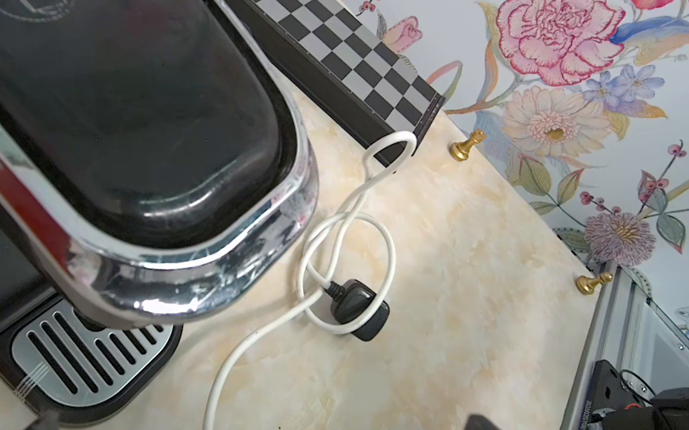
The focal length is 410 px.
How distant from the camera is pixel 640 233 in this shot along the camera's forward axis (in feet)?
2.334

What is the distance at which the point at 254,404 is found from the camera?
31.2 cm

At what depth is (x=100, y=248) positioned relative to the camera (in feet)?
0.278

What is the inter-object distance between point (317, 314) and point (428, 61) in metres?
0.530

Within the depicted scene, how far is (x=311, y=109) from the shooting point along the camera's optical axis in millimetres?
521

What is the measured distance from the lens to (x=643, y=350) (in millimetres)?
658

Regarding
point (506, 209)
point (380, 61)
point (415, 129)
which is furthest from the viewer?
point (506, 209)

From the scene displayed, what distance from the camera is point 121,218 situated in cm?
9.0

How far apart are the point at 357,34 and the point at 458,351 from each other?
0.408 m

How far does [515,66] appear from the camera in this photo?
0.695m

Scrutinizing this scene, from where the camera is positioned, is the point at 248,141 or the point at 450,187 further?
the point at 450,187

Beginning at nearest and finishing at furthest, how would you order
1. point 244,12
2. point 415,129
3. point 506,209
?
point 244,12, point 415,129, point 506,209

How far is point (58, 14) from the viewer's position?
95 millimetres

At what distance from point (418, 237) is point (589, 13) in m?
0.382

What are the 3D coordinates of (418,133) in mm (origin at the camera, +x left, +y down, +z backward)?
(-89, -98, -552)

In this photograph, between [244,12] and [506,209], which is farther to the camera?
[506,209]

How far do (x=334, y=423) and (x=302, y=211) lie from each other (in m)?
0.267

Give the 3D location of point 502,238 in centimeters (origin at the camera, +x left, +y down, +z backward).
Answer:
(-20.5, 3.0, -60.7)

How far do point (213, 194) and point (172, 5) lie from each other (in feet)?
0.201

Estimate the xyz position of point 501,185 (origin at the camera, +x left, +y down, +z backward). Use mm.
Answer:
(-227, -42, -675)

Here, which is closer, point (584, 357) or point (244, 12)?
point (244, 12)

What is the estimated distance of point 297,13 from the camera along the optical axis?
1.763 feet

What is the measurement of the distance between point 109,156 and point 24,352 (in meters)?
0.211
